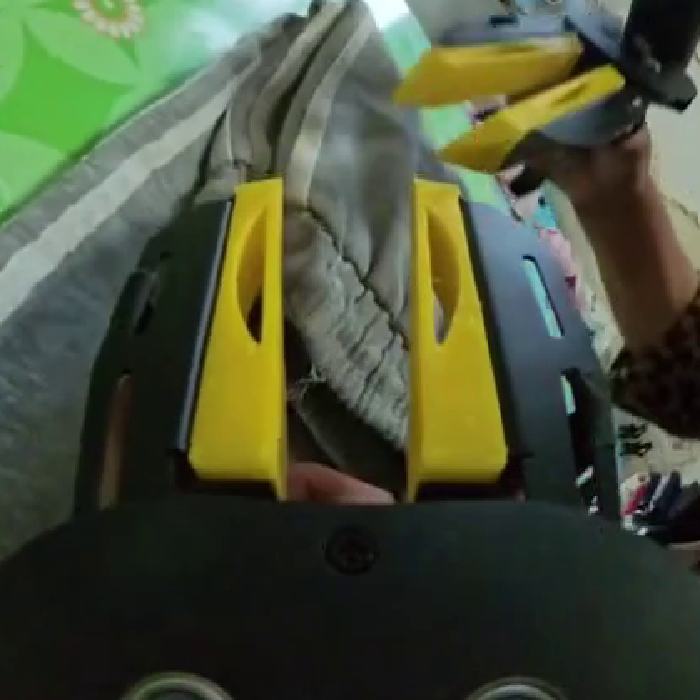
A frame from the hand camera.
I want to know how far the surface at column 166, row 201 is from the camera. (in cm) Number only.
18.9
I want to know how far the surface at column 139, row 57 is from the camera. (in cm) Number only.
20.5
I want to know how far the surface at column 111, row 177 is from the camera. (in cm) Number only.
16.1
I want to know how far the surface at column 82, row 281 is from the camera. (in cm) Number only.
15.3
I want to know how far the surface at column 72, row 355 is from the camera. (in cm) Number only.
14.8
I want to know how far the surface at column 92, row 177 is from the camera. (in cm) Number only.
15.4
